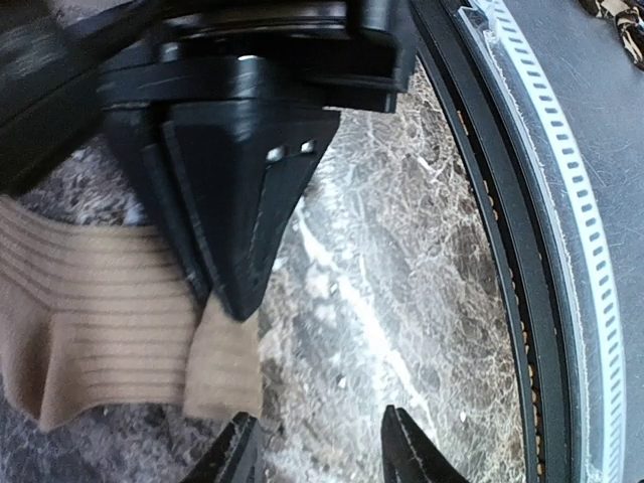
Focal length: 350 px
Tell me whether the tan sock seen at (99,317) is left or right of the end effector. Easy: left.
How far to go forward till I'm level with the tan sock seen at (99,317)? That'd be 1.4 in.
